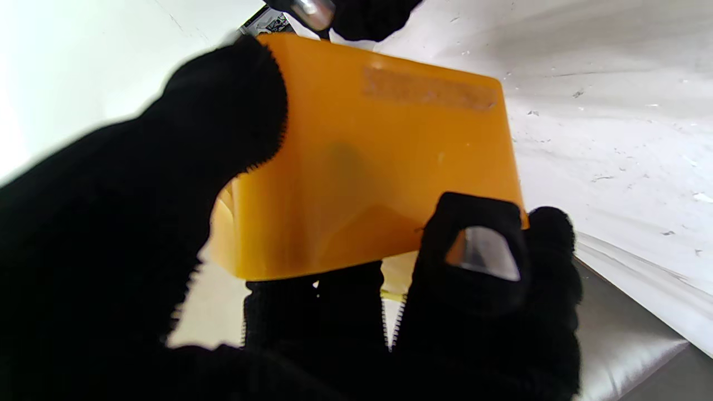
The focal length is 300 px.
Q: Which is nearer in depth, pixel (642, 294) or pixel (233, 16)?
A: Pretty sure it's pixel (642, 294).
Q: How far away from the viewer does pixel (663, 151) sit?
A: Looks like 8.5in.
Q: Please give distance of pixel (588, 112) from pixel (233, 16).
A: Just about 47.8in.
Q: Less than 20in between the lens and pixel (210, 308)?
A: no
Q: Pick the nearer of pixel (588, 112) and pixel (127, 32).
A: Pretty sure it's pixel (588, 112).
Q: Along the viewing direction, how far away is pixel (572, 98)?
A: Depth: 9.9in.
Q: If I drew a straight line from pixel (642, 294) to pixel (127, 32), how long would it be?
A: Just about 56.3in.
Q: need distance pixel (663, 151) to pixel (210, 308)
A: About 32.0in apart.
